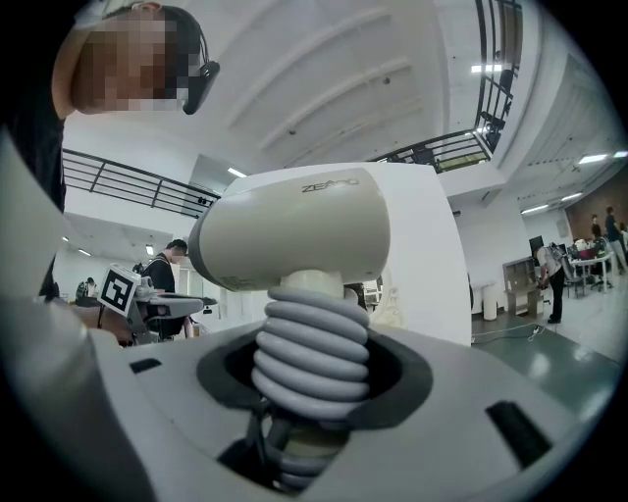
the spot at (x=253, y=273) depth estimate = 3.8 inches
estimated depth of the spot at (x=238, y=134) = 146.4 inches
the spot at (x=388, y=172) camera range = 43.4 inches
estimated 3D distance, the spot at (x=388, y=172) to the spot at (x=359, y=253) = 53.2 inches
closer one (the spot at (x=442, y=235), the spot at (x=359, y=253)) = the spot at (x=359, y=253)
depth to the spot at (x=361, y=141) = 181.0 inches
